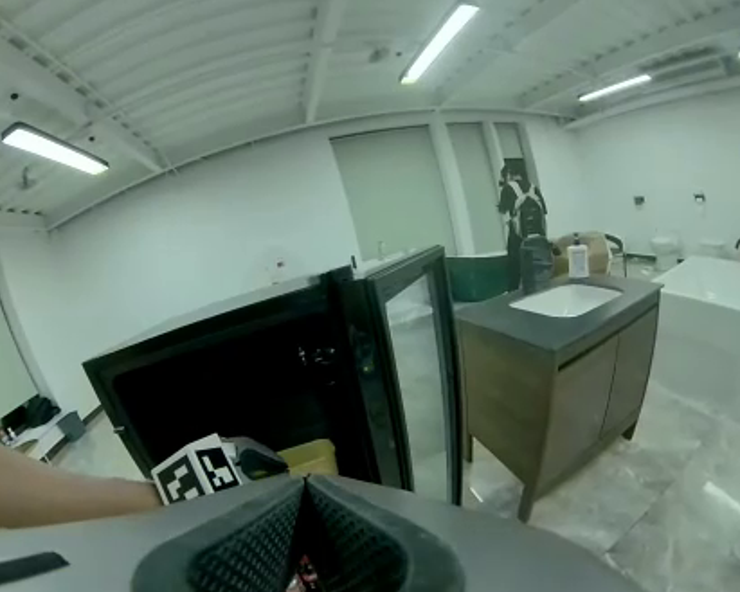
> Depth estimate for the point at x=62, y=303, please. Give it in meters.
Estimated at 2.204 meters.
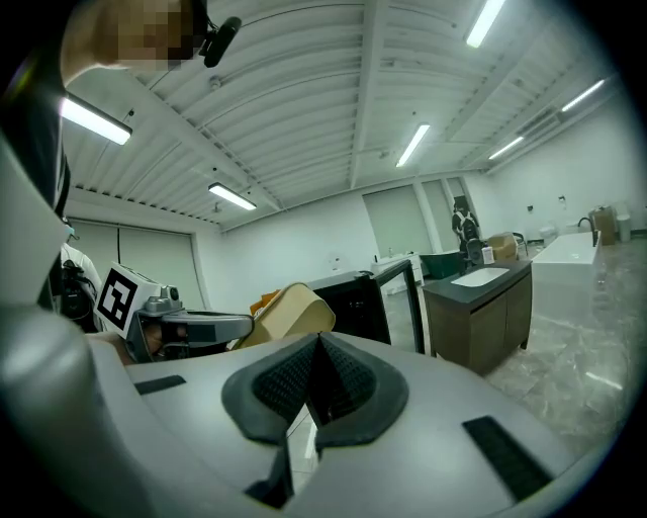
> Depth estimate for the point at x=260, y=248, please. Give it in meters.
Estimated at 3.873 meters.
